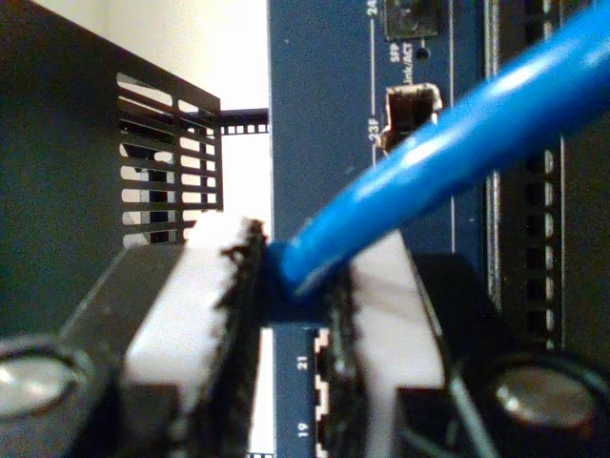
From where this photo was taken, how far away is the blue panel at column 324, row 115? Give it in millimetres. Reply in plain English.
It's 119 mm away.
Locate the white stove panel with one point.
I can't spot any white stove panel.
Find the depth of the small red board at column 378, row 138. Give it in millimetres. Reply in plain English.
I'd need a view that shows the small red board, and this one doesn't.
